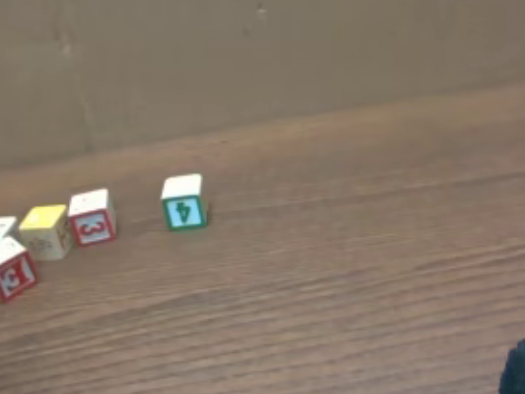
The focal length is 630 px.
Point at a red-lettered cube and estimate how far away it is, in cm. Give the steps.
Location: (89, 209)
Endpoints: (87, 194), (97, 241)
Size in the image = √((97 - 87)² + (241 - 194)²) = 48 px
Actual size ≈ 3.7 cm
Depth = focal length · actual size / size in the image = 630 · 3.7 / 48 = 48.6 cm
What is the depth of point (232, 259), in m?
0.435
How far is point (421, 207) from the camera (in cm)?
44.8
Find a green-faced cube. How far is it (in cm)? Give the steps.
Location: (184, 209)
Endpoints: (179, 175), (187, 229)
Size in the image = √((187 - 179)² + (229 - 175)²) = 55 px
Actual size ≈ 4.1 cm
Depth = focal length · actual size / size in the image = 630 · 4.1 / 55 = 47.0 cm
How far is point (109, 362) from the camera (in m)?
0.368
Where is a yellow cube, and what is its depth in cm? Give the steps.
Location: (43, 228)
Endpoints: (40, 206), (49, 260)
Size in the image = √((49 - 40)² + (260 - 206)²) = 55 px
Actual size ≈ 4.2 cm
Depth = focal length · actual size / size in the image = 630 · 4.2 / 55 = 48.1 cm
